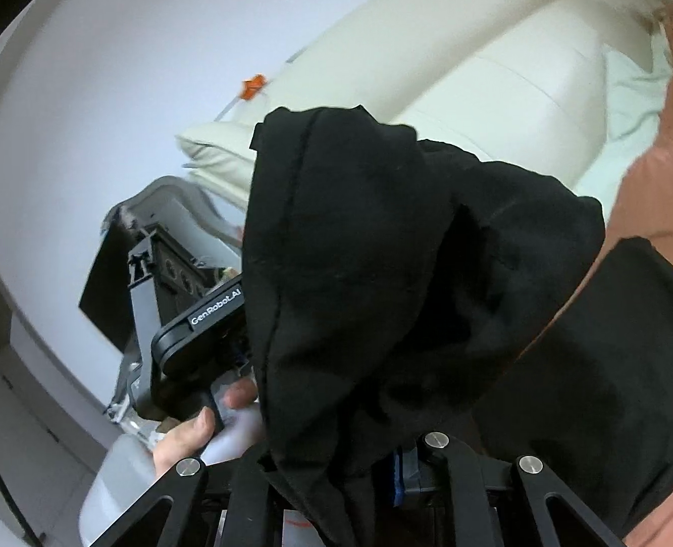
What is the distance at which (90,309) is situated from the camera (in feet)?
2.277

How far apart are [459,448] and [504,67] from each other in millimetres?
725

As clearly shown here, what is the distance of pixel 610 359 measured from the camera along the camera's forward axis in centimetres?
20.7

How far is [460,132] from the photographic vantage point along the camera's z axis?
20.36 inches

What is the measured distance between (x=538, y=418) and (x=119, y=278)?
0.887 meters

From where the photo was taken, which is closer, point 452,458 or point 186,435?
point 452,458

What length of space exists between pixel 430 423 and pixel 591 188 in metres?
0.567

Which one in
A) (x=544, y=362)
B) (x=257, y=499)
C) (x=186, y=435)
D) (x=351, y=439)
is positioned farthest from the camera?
(x=544, y=362)

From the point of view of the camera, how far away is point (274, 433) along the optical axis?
7.1 cm

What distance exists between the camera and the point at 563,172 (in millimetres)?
497

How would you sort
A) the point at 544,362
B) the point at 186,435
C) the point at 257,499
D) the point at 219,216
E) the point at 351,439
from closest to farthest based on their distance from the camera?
the point at 257,499 < the point at 351,439 < the point at 186,435 < the point at 544,362 < the point at 219,216

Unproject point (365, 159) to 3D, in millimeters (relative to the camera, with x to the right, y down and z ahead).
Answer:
(7, -28, 72)

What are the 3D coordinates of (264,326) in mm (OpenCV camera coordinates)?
(-17, 12, 73)

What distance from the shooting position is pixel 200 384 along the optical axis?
0.169 meters

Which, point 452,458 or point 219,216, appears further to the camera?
point 219,216

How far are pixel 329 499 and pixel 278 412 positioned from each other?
30mm

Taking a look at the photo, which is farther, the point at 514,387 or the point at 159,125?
the point at 159,125

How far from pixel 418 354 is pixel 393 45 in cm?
68.2

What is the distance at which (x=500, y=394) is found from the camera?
0.289m

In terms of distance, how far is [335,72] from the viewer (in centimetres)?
54.3

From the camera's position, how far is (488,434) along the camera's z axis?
262 mm

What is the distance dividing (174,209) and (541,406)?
2.453 ft

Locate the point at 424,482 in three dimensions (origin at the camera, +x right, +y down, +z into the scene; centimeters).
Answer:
(2.3, 5.5, 6.7)
